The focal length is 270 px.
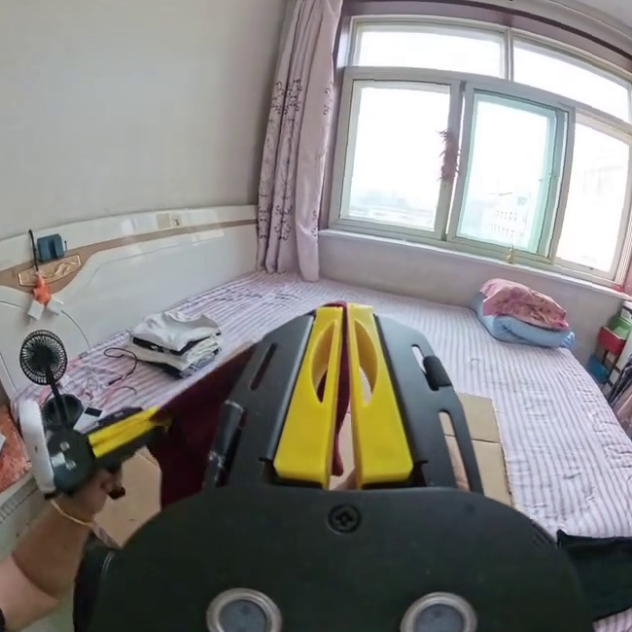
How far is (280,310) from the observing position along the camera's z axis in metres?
1.69

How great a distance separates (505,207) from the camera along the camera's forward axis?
1.78 meters

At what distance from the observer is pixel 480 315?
1.68 meters

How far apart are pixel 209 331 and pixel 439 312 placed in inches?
59.84

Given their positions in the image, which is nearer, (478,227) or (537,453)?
(537,453)

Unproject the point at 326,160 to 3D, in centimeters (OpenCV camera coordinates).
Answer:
(6.4, -127.4, 201.7)

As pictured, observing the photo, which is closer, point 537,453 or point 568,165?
point 537,453

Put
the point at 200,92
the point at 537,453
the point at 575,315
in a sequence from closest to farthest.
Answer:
the point at 537,453 < the point at 200,92 < the point at 575,315

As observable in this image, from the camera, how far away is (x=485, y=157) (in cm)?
169.3

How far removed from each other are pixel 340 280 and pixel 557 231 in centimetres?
193.7

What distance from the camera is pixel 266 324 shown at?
1523mm

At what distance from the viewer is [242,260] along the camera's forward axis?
2094 mm

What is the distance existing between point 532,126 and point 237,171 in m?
2.44

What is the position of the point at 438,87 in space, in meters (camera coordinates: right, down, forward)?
(0.957, -1.858, 1.578)

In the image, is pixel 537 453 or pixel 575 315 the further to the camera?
pixel 575 315

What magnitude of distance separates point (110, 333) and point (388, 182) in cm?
226.8

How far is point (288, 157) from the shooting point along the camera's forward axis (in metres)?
1.87

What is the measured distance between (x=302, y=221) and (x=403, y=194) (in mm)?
891

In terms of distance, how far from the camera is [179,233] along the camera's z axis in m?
1.50

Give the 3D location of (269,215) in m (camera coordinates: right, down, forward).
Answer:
(-0.384, -0.809, 2.098)

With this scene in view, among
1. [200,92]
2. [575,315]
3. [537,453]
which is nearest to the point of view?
[537,453]

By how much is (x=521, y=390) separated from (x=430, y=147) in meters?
1.91

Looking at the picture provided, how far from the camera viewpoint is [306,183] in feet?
6.28
